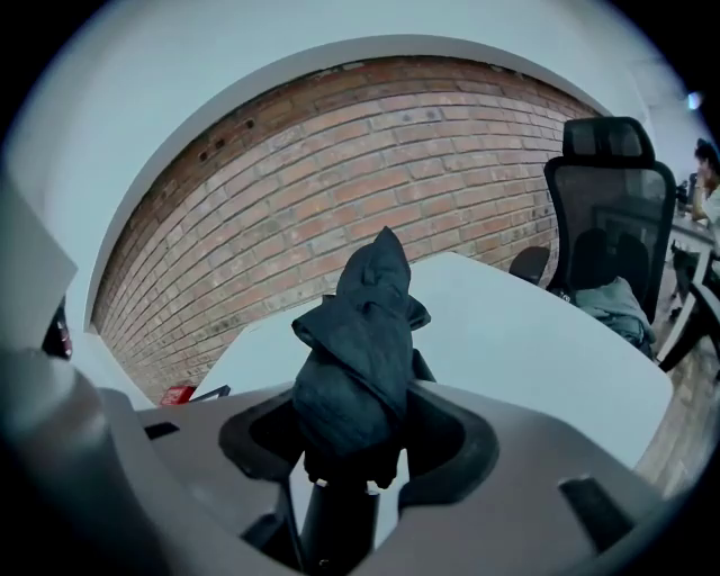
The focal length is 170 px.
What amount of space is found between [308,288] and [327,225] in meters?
0.21

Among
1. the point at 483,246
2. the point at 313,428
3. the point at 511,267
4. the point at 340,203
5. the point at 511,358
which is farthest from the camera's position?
the point at 483,246

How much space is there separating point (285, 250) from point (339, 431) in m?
0.52

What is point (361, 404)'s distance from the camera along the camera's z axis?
71 millimetres

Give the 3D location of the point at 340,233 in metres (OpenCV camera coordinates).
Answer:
(-0.056, -0.172, 0.483)

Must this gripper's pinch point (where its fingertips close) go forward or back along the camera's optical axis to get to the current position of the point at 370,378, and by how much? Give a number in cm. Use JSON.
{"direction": "back", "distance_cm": 3.0}

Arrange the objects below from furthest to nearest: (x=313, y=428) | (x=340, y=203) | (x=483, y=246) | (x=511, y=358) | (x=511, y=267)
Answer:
(x=483, y=246)
(x=340, y=203)
(x=511, y=267)
(x=511, y=358)
(x=313, y=428)

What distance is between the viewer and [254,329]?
0.52 metres

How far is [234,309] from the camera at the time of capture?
1.837ft

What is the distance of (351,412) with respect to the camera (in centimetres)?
6.8

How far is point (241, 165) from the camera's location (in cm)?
38.2

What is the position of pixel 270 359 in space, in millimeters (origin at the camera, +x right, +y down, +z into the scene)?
(-200, 153, 344)

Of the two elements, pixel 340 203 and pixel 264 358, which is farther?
pixel 340 203

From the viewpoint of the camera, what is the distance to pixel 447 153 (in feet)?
1.31

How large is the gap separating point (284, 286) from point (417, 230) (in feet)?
1.52

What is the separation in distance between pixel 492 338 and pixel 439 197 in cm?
43.6

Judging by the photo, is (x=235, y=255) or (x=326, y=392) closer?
(x=326, y=392)

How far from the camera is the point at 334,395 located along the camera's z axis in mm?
71

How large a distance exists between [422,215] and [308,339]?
51.0 cm

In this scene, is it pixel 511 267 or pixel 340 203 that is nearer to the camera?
pixel 511 267

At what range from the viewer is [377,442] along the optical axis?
0.07 metres

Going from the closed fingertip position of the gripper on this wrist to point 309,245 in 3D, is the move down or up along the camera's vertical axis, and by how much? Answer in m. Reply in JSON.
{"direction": "up", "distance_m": 0.192}

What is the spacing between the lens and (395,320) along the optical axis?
9.6 centimetres

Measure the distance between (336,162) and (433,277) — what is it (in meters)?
0.41

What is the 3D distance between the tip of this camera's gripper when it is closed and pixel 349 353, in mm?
35

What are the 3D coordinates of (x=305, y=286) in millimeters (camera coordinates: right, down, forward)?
(-176, -18, 541)

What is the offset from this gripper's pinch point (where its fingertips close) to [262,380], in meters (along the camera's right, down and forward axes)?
(-0.186, 0.125, 0.183)
